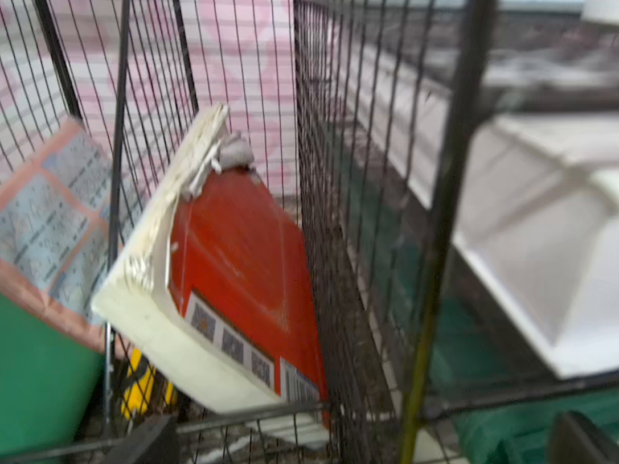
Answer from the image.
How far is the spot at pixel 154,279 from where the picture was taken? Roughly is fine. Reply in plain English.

Somewhere near 165 millimeters.

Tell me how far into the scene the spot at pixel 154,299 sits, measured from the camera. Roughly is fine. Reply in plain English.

163 millimeters, roughly.

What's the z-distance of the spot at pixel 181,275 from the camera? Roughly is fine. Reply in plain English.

Around 184 millimeters.

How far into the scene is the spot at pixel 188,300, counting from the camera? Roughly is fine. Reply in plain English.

Close to 180 millimeters.

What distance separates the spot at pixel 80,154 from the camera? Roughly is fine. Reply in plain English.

342 millimeters or so.

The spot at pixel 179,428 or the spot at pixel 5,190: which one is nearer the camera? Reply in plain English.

The spot at pixel 179,428 is closer.

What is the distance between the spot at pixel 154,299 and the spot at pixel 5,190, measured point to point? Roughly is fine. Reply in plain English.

Around 179 millimeters.

